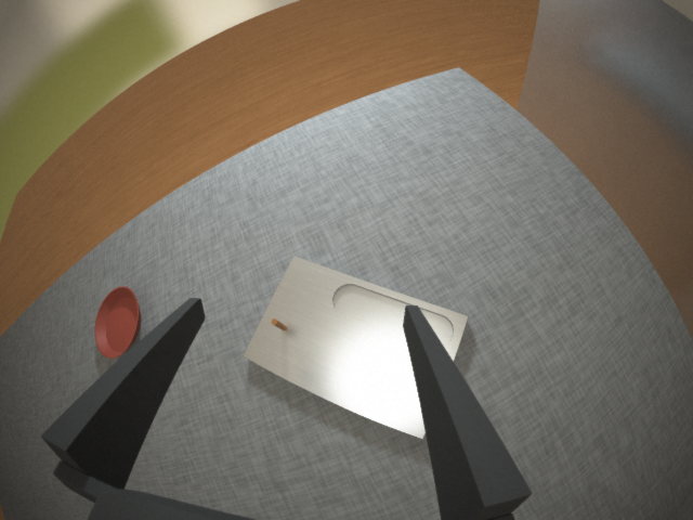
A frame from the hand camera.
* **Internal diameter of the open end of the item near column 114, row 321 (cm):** 8.3
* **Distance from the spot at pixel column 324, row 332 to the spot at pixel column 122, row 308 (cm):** 25.6
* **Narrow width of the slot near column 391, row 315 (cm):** 2.7
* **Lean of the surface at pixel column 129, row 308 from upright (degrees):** 90
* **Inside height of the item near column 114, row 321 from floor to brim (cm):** 1.2
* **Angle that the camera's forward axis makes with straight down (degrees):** 27
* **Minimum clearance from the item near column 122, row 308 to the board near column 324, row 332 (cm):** 13.8
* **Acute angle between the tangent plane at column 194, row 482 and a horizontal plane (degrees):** 0
